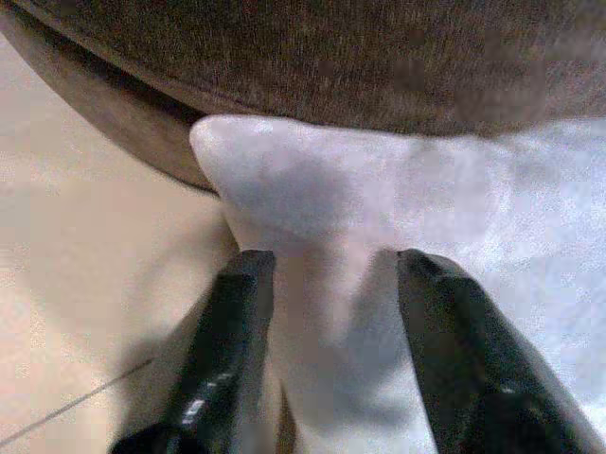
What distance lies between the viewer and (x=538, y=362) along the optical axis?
6.3cm

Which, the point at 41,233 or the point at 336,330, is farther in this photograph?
the point at 41,233

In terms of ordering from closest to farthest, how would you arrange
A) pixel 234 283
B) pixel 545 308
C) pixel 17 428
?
pixel 234 283 < pixel 545 308 < pixel 17 428

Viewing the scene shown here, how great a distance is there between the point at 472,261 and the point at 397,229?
25 mm

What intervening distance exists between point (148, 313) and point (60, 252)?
3.57 inches

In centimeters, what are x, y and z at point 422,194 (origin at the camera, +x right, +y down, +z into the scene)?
(3.5, -1.1, 12.0)

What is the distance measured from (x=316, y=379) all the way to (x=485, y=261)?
6.5cm

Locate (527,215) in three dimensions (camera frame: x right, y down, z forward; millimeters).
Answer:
(67, -5, 118)

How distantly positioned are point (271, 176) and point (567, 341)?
10.7cm

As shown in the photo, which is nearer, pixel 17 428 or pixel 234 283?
pixel 234 283

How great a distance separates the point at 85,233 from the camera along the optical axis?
0.33 m

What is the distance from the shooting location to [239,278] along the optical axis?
0.256 ft

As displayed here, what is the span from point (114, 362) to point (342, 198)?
28.6 cm

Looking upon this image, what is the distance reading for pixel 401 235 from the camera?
0.12 meters

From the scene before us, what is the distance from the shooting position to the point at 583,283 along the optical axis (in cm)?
11.5

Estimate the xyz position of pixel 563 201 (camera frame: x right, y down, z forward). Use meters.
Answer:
(0.081, -0.009, 0.121)

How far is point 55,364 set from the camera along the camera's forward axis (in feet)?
0.99

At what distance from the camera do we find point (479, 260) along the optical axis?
0.12m

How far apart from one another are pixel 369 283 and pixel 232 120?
0.264ft

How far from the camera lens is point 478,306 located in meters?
0.07

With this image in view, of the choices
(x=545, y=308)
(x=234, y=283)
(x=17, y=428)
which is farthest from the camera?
(x=17, y=428)

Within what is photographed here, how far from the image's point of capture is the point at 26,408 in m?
0.29

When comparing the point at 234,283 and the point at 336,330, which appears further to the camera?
the point at 336,330
